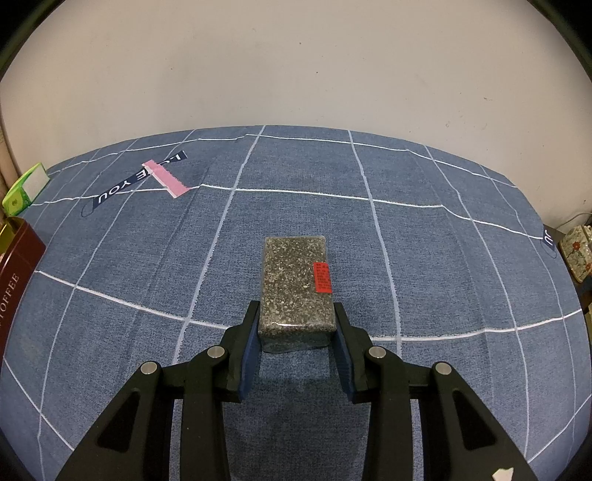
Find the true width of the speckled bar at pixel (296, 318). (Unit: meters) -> Around 0.033 m across.
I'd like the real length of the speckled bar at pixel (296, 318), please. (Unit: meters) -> Roughly 0.062 m at its longest.
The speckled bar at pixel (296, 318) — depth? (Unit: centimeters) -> Depth: 10.1 cm.
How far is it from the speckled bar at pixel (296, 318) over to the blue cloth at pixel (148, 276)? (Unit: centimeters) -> It's about 11.4 cm.
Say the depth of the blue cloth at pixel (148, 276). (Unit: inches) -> Its depth is about 5.5 in.
